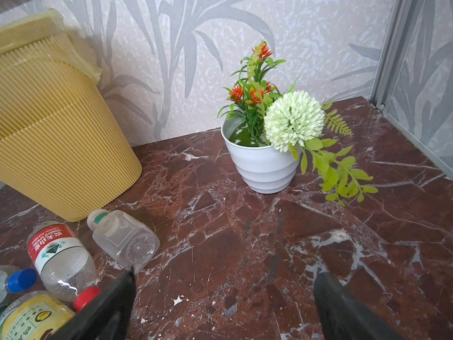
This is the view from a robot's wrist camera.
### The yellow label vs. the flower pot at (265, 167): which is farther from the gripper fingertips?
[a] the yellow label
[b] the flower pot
[a]

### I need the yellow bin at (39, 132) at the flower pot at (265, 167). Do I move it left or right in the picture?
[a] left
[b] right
[b]

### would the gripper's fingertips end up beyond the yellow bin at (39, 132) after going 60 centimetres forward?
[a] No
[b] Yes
[b]

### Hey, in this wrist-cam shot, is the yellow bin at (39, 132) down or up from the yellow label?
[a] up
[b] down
[a]

